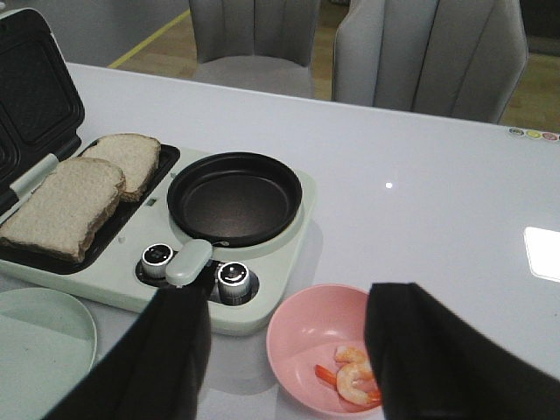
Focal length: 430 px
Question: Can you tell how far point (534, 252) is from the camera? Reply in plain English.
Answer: Judging by eye, point (534, 252) is 565 mm from the camera.

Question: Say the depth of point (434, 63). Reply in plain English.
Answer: The estimated depth of point (434, 63) from the camera is 1188 mm.

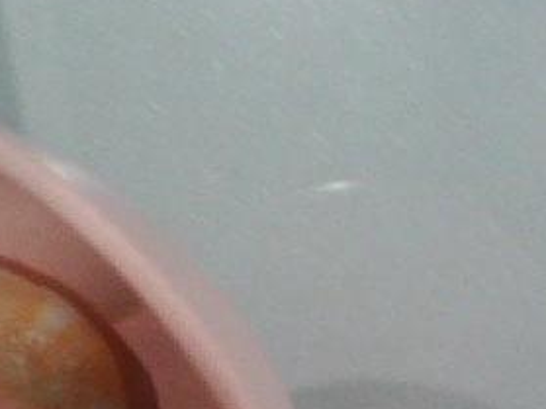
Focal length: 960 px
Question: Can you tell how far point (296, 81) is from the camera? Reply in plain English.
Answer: Judging by eye, point (296, 81) is 196 mm from the camera.

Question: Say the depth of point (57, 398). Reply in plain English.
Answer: The estimated depth of point (57, 398) from the camera is 143 mm.

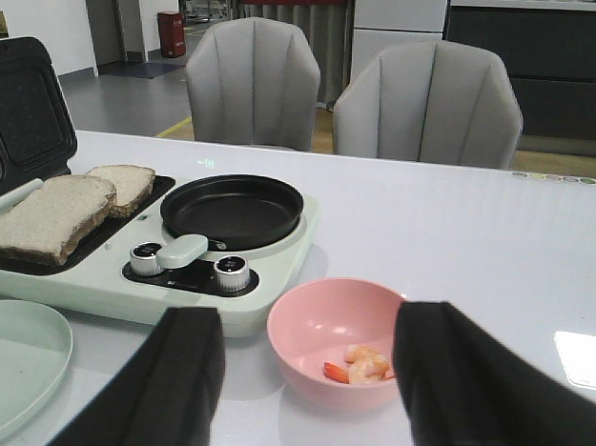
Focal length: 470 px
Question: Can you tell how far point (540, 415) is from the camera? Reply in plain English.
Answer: Judging by eye, point (540, 415) is 69 mm from the camera.

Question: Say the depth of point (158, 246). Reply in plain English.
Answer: The estimated depth of point (158, 246) from the camera is 454 mm.

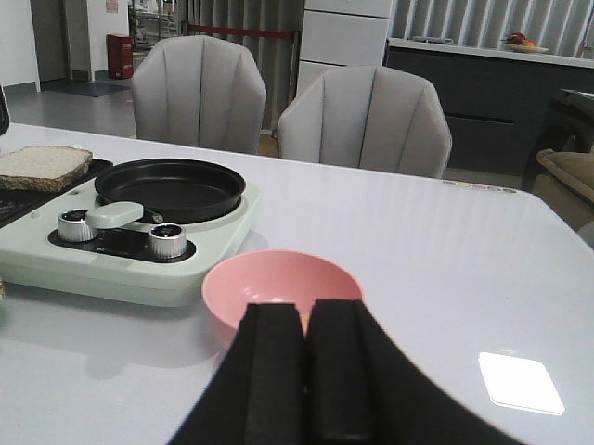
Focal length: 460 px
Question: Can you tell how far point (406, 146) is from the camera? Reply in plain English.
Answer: Judging by eye, point (406, 146) is 1274 mm from the camera.

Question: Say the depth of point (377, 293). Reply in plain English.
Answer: The estimated depth of point (377, 293) from the camera is 492 mm.

